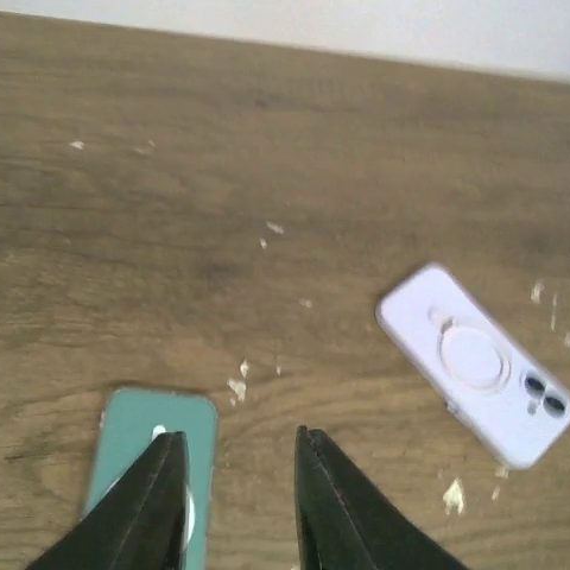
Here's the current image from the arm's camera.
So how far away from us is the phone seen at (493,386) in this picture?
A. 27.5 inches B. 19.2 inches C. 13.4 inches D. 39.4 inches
C.

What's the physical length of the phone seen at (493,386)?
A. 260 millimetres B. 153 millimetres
B.

